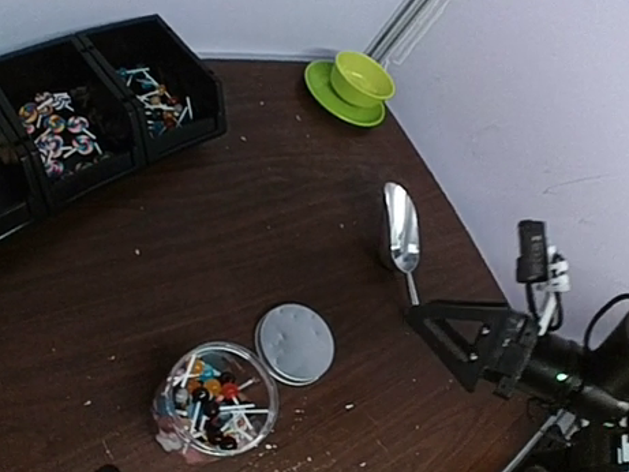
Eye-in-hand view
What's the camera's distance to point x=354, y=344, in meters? 0.511 meters
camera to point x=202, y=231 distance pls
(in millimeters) 492 millimeters
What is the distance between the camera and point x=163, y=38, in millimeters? 520 millimeters
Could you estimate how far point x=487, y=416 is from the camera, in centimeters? 55.1 centimeters
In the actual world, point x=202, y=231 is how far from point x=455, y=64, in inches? 21.9 inches
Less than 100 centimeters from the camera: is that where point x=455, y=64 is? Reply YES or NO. YES
